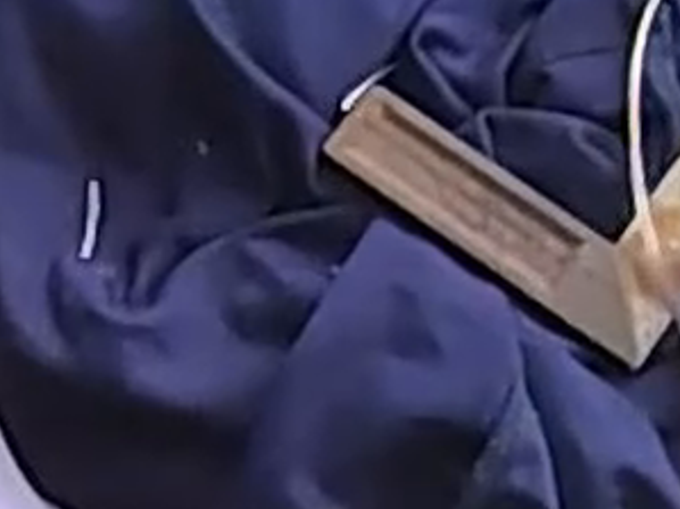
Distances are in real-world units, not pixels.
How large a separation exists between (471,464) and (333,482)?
41mm

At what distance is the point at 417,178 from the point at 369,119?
0.023 metres

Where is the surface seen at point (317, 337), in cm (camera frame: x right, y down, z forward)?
(-0.6, 2.4, 51.6)

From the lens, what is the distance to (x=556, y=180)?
52.4cm

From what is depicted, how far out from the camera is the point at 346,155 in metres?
0.529

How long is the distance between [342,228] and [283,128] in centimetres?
3.6

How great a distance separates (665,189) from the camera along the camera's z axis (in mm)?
522

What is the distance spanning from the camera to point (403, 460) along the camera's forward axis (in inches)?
19.70

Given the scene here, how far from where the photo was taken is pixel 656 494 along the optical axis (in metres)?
0.497

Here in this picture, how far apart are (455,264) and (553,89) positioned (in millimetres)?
61

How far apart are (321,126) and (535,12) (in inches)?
2.91

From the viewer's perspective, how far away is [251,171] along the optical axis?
21.36 inches

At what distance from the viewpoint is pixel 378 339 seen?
512 mm

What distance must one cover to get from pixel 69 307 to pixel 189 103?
7.1 cm

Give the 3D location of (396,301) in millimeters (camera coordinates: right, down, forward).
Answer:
(17, 13, 514)

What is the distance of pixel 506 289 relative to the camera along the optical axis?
20.30 inches

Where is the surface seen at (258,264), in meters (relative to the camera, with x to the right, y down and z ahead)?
(-0.024, 0.003, 0.532)

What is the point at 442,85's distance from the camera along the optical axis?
1.748 feet
